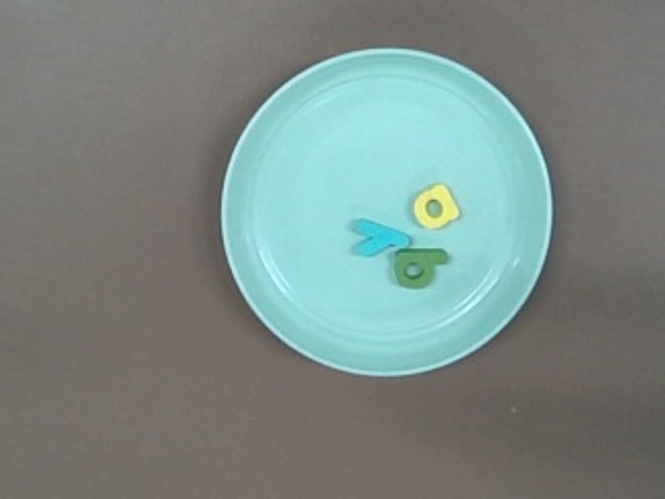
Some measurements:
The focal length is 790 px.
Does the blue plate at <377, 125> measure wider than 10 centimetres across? Yes.
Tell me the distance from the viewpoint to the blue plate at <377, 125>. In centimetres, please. ~48 centimetres.
